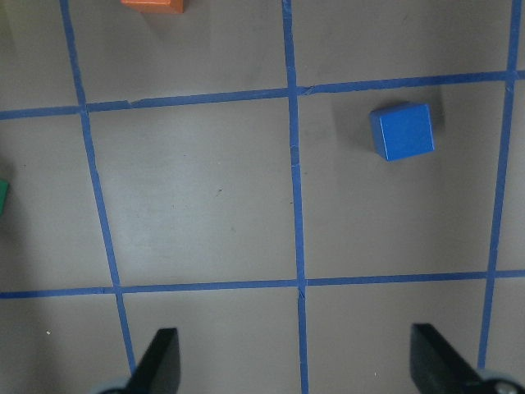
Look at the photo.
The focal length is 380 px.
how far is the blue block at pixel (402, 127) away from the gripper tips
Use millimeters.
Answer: 289 millimeters
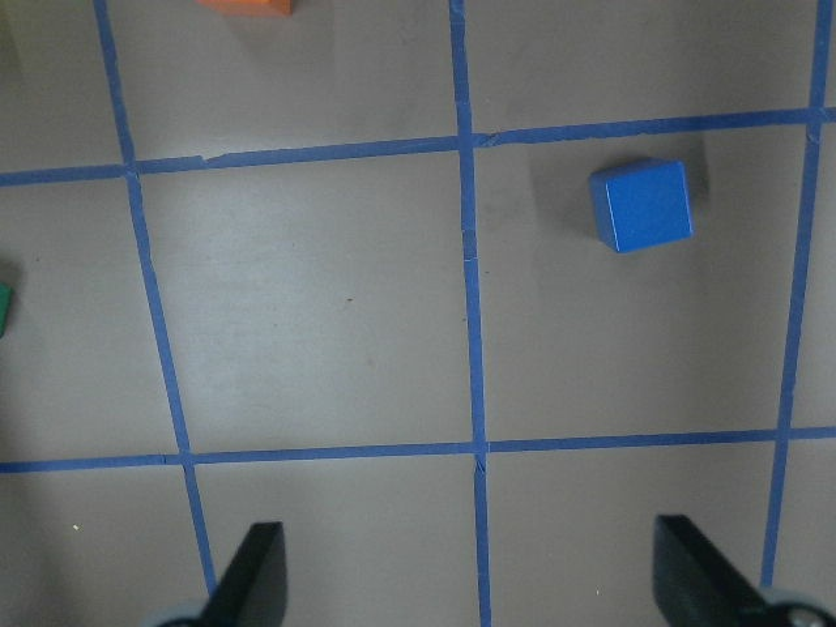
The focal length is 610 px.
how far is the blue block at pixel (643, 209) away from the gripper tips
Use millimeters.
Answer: 287 millimeters
